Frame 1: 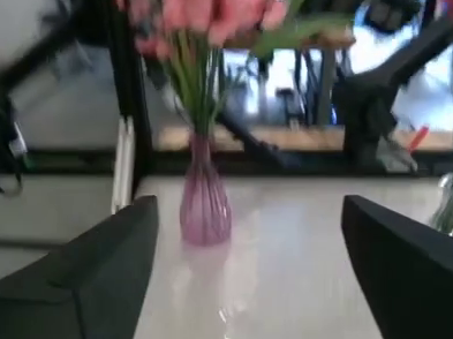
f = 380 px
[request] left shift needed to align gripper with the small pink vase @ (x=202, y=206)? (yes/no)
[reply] Yes.
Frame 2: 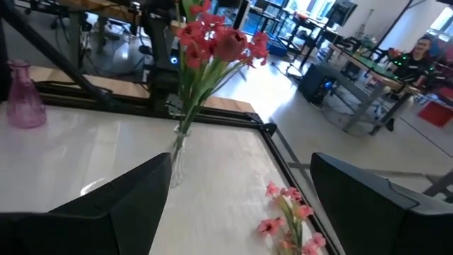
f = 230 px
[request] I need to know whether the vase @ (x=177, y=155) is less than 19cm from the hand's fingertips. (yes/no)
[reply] No.
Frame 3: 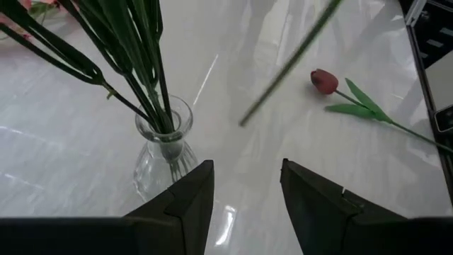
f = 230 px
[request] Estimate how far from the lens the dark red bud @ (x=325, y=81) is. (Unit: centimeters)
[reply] 37.5
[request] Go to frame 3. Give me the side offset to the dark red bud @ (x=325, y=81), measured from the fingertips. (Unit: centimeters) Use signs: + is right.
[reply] +14.8
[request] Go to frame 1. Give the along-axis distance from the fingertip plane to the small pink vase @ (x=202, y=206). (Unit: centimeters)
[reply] 31.1
